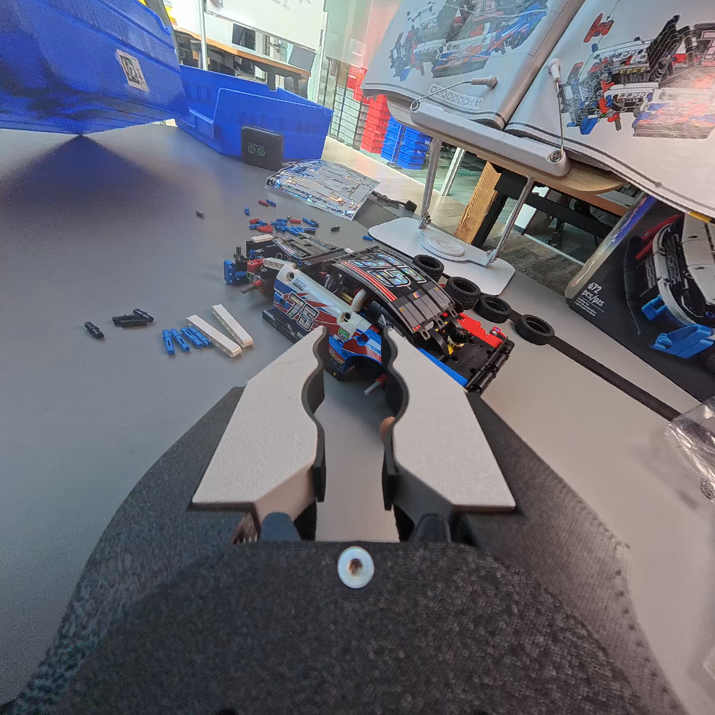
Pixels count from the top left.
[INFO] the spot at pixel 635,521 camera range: 21.0 centimeters
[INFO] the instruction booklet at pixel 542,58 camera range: 31.7 centimeters
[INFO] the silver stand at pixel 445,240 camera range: 51.0 centimeters
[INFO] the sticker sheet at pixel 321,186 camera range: 53.9 centimeters
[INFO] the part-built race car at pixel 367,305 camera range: 23.1 centimeters
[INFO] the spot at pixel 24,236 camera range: 27.3 centimeters
